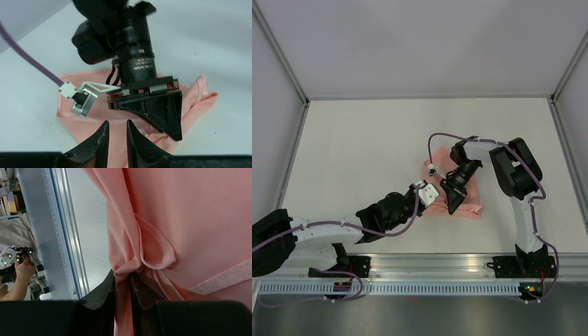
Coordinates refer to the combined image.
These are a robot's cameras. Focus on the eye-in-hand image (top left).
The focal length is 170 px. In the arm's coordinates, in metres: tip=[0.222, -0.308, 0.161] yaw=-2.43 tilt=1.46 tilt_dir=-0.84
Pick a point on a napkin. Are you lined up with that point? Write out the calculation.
Napkin: at (192, 102)
Where the gripper would land if it went straight down: (137, 163)
Offset right in the image ≈ 0.108 m
Offset up in the image ≈ 0.097 m
Image right, in the arm's axes = (cos(yaw), sin(yaw)) = (cos(-2.43), sin(-2.43)) = (-0.757, -0.653)
Image up, in the arm's axes = (-sin(yaw), cos(yaw)) = (0.653, -0.757)
Move = offset right × image right + offset up × image up = 0.108 × (-0.757, -0.653) + 0.097 × (0.653, -0.757) = (-0.018, -0.144) m
Target = tip + move = (0.222, -0.308) + (-0.018, -0.144) = (0.204, -0.452) m
Distance to move = √((-0.018)² + (-0.144)²) = 0.145 m
Lined up (within 0.02 m)? 0.145 ≥ 0.02, so no
